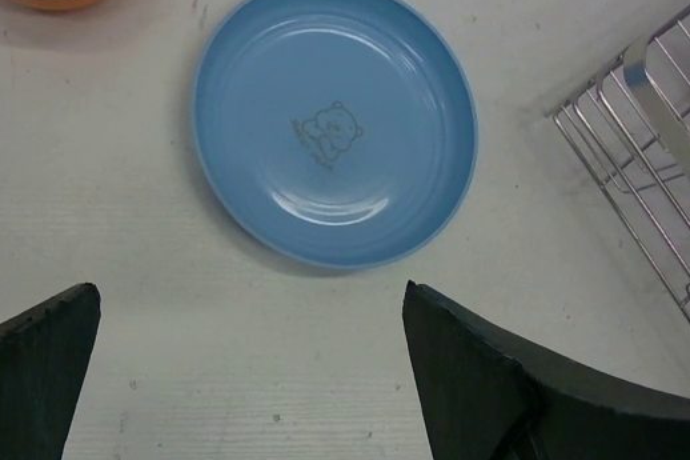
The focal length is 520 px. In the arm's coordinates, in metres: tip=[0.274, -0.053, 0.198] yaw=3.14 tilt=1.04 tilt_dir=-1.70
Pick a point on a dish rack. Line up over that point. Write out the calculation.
Dish rack: pixel (649, 94)
Going straight down, the gripper lands at: (195, 325)
Offset right in the picture ≈ 0.245 m
Offset up in the picture ≈ 0.128 m
Picture right, in the arm's axes = (cos(yaw), sin(yaw)) = (cos(3.14), sin(3.14)) = (-1.000, 0.002)
Picture up, in the arm's axes = (-sin(yaw), cos(yaw)) = (-0.002, -1.000)
Move = offset right × picture right + offset up × picture up = 0.245 × (-1.000, 0.002) + 0.128 × (-0.002, -1.000) = (-0.245, -0.128) m
Target = tip + move = (0.274, -0.053) + (-0.245, -0.128) = (0.029, -0.181) m
Length of the move = √((-0.245)² + (-0.128)²) = 0.276 m
Already lined up (within 0.02 m)? 0.276 ≥ 0.02, so no
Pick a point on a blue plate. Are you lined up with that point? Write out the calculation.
Blue plate: pixel (336, 120)
Going straight down, the gripper lands at: (195, 325)
Offset right in the picture ≈ 0.092 m
Offset up in the picture ≈ 0.139 m
Picture right, in the arm's axes = (cos(yaw), sin(yaw)) = (cos(3.14), sin(3.14)) = (-1.000, 0.002)
Picture up, in the arm's axes = (-sin(yaw), cos(yaw)) = (-0.002, -1.000)
Move = offset right × picture right + offset up × picture up = 0.092 × (-1.000, 0.002) + 0.139 × (-0.002, -1.000) = (-0.092, -0.139) m
Target = tip + move = (0.274, -0.053) + (-0.092, -0.139) = (0.182, -0.192) m
Length of the move = √((-0.092)² + (-0.139)²) = 0.167 m
Lined up (within 0.02 m)? 0.167 ≥ 0.02, so no
